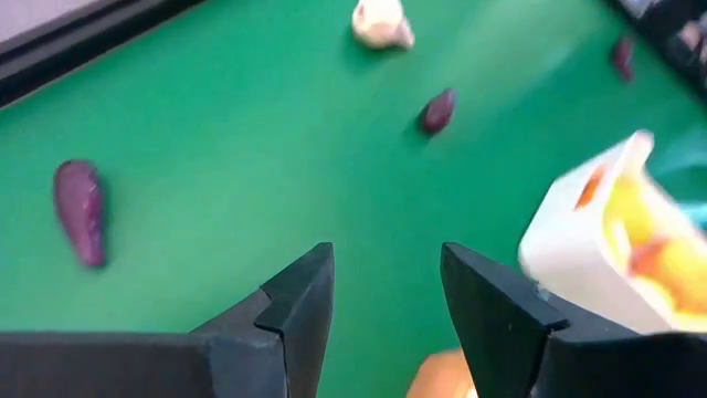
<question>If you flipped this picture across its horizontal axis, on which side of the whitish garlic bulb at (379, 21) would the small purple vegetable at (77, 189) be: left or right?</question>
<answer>left</answer>
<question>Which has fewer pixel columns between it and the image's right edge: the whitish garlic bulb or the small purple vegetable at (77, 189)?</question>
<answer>the whitish garlic bulb</answer>
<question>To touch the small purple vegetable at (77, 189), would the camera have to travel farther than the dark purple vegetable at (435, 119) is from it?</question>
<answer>no</answer>
